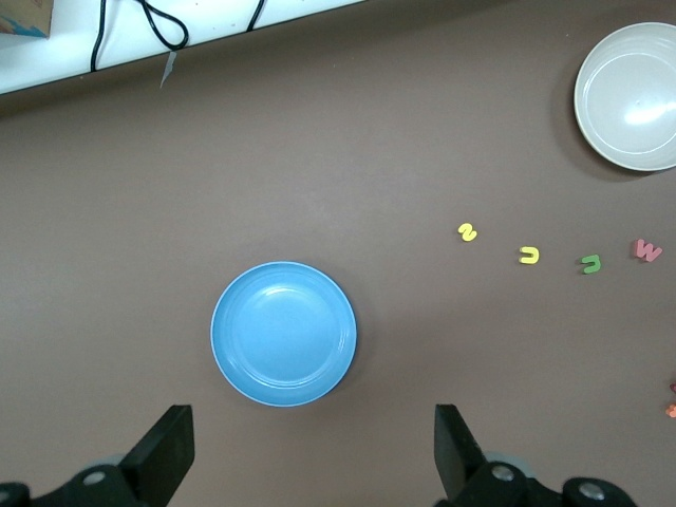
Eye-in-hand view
Query: hmm, the blue plate at (282, 322)... left of my hand or right?
Options: left | right
Result: left
Query: By how much should the gripper move forward to bring its tips level with the blue plate at (282, 322)?
Options: 40 centimeters | 24 centimeters
Result: 40 centimeters
